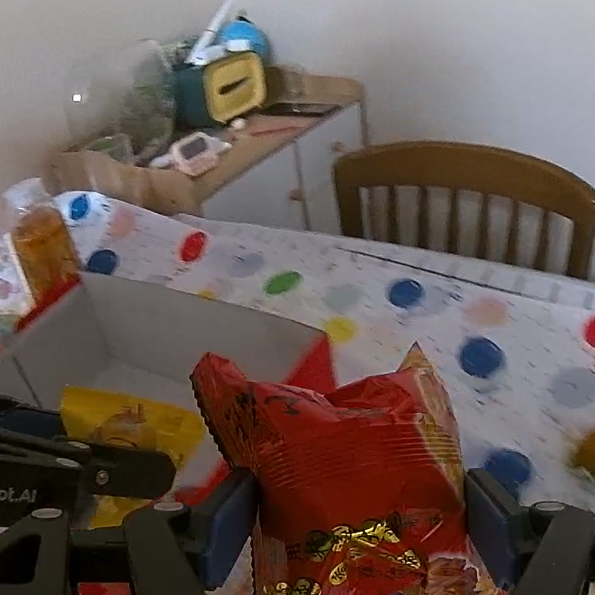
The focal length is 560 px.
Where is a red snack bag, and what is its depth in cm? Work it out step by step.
Position in the image: (358, 469)
Opposite edges: (262, 493), (457, 440)
Size in pixels = √((457 − 262)² + (493 − 440)²) = 202 px
Actual size ≈ 5.1 cm
Distance = focal length × actual size / size in pixels = 560 × 5.1 / 202 = 14.1 cm
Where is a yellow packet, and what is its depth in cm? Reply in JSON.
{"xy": [95, 415], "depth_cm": 20.1}
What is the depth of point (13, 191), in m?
0.485
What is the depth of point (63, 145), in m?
0.875
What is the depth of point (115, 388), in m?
0.505
